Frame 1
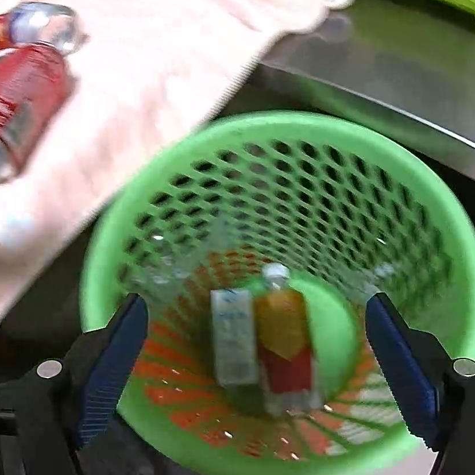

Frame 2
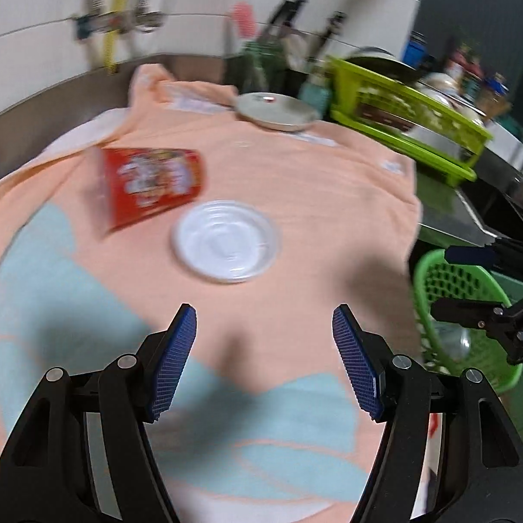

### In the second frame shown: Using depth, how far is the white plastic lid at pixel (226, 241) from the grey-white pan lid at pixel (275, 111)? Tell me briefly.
approx 16.6 in

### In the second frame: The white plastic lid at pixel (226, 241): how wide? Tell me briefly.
Somewhere near 3.7 in.

